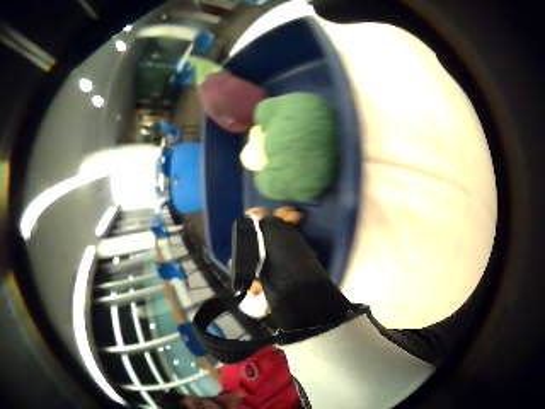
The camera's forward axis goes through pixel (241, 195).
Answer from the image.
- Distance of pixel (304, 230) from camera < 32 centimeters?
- yes
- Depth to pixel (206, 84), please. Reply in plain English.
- Close to 17.2 centimeters.
